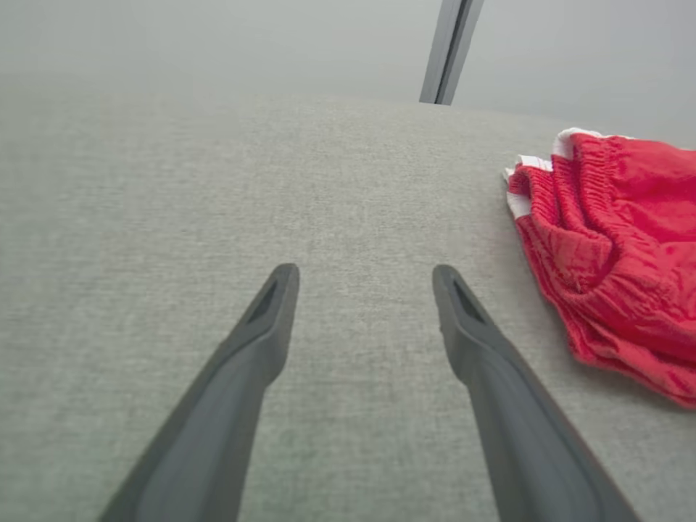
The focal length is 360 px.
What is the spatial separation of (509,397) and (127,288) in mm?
148

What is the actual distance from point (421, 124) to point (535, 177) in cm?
13.0

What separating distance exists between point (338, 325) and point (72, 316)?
100mm

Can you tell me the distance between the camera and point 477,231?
0.632ft

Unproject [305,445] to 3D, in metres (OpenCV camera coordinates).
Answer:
(-0.013, 0.059, 0.118)

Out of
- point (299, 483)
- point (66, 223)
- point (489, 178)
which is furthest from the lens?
point (489, 178)

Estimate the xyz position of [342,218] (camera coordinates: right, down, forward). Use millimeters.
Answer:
(-2, -23, 191)

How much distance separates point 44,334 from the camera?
136 mm

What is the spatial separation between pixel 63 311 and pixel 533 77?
72.3cm

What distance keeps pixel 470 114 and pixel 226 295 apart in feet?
0.94

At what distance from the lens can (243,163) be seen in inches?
8.73

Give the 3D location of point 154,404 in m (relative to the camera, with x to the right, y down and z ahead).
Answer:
(-0.063, 0.047, 0.123)

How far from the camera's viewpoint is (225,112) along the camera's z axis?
0.28 metres

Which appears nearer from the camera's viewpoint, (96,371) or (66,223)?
(96,371)

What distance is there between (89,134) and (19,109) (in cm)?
7.5

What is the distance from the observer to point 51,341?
0.14 meters

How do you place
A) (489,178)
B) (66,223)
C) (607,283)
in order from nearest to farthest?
(607,283) → (66,223) → (489,178)

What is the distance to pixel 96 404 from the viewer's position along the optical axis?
12.2cm

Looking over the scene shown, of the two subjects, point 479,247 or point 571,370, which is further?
point 479,247

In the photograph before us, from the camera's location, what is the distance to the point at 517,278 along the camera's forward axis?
0.562 ft

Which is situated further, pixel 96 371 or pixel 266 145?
pixel 266 145

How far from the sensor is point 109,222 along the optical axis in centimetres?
17.7

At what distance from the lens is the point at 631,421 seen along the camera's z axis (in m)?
0.13
